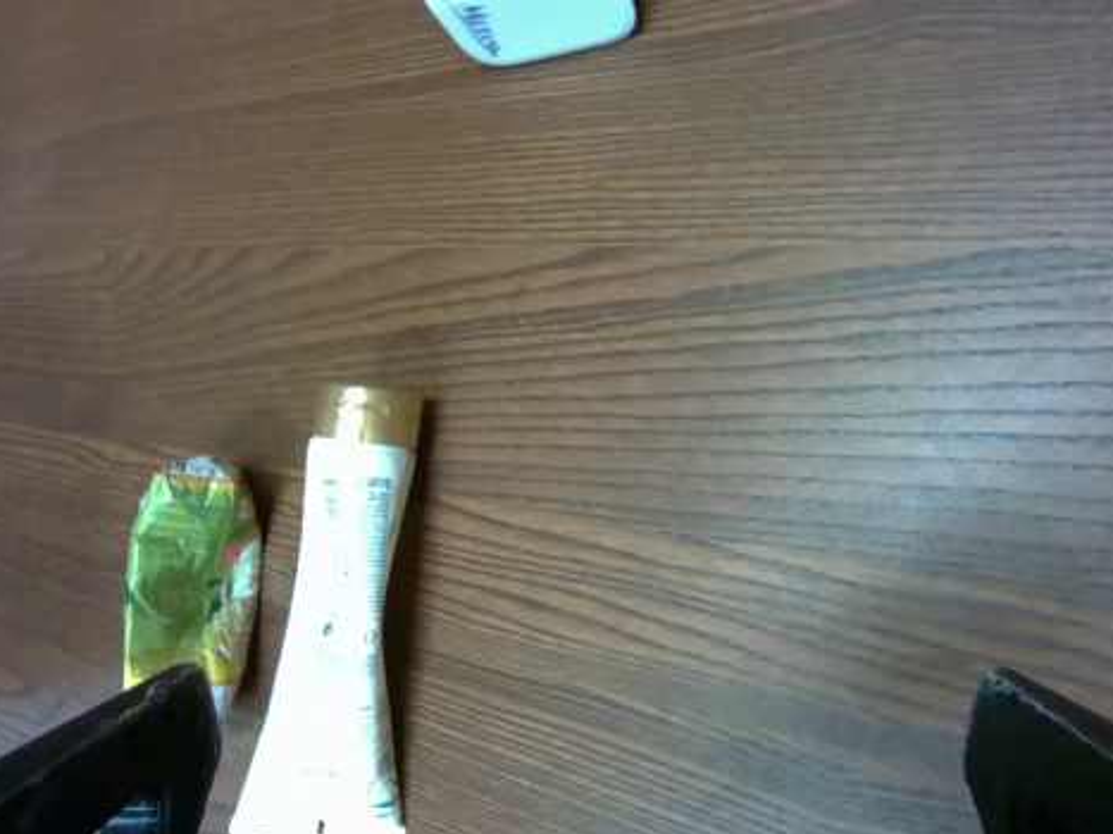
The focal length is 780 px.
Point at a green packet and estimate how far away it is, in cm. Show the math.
Location: (196, 537)
Opposite edges: (128, 576), (256, 592)
Size in the image = sqrt((256 - 128)**2 + (592 - 576)**2) = 129 px
Actual size ~ 6.2 cm
Depth = focal length * actual size / size in the image = 780 * 6.2 / 129 = 37.5 cm
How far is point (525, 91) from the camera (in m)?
0.372
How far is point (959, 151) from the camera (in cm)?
28.5
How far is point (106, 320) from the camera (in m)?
0.496
